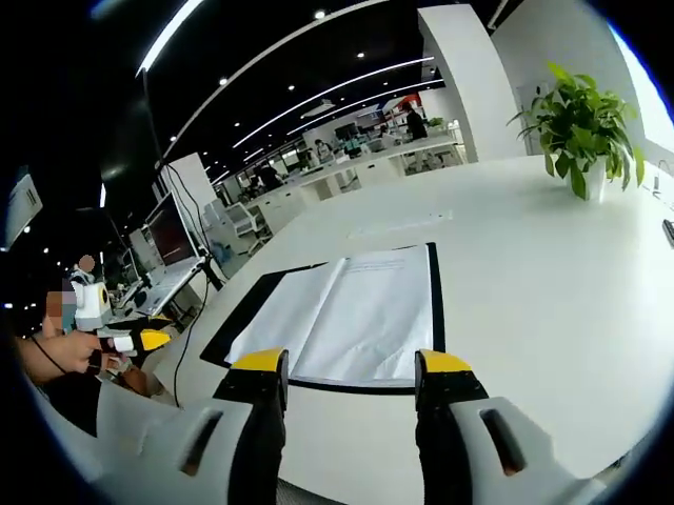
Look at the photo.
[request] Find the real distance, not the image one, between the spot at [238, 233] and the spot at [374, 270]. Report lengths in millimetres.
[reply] Somewhere around 3270 mm.
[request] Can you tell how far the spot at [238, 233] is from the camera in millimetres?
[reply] It's 3168 mm away.
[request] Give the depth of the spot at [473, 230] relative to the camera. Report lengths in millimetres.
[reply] About 426 mm from the camera.
